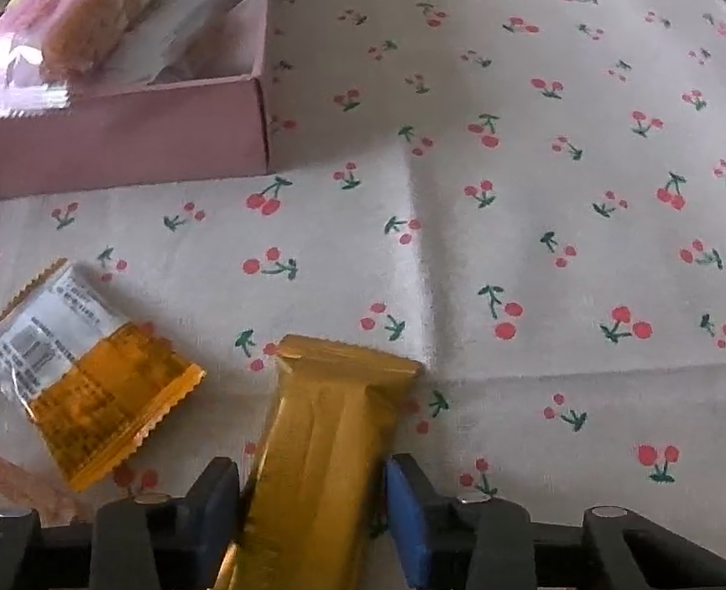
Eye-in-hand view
What depth does the camera see the pale peach wrapper at x=13, y=486 at?
A) 6 cm
B) 14 cm
C) 10 cm
Answer: B) 14 cm
Is the spot at x=701, y=498 nearer to the point the photo was taken from than the gold bar packet at x=315, y=482?
A) Yes
B) No
Answer: B) No
Report the depth value at the spot at x=699, y=536.
A) 25 cm
B) 15 cm
Answer: B) 15 cm
How far from the gold bar packet at x=315, y=482 is the pale peach wrapper at x=13, y=486?
A) 20 cm
B) 8 cm
C) 31 cm
D) 13 cm
Answer: B) 8 cm
Does the camera see the spot at x=545, y=315 at a greater distance than the spot at x=450, y=18?
A) No
B) Yes
Answer: A) No
The spot at x=169, y=231 vs the spot at x=5, y=62: how much deeper into the scene is the first?
A) 6 cm
B) 4 cm
Answer: B) 4 cm
